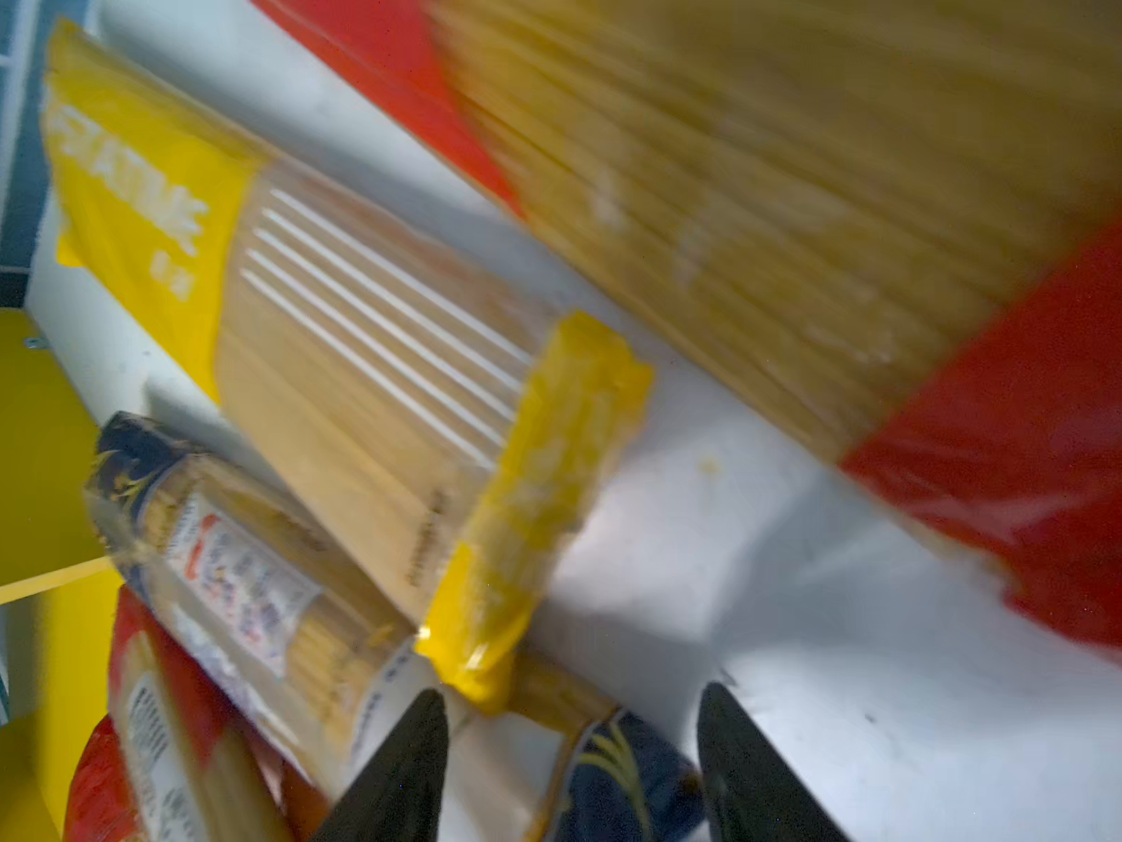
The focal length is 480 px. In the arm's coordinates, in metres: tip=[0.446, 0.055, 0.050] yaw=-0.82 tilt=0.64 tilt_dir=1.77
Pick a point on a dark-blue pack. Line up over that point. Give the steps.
Dark-blue pack: pixel (624, 791)
Where the gripper would land: (627, 633)
Offset right in the image ≈ 0.012 m
Offset up in the image ≈ -0.015 m
Image right, in the arm's axes = (cos(yaw), sin(yaw)) = (cos(-0.82), sin(-0.82)) = (0.682, -0.731)
Image up, in the arm's axes = (-sin(yaw), cos(yaw)) = (0.731, 0.682)
Move = offset right × image right + offset up × image up = 0.012 × (0.682, -0.731) + (-0.015) × (0.731, 0.682) = (-0.003, -0.019) m
New position = tip + move = (0.446, 0.055) + (-0.003, -0.019) = (0.443, 0.036) m
Distance to move = √((-0.003)² + (-0.019)²) = 0.019 m
Lined up already (within 0.02 m)? 0.019 < 0.02, so yes
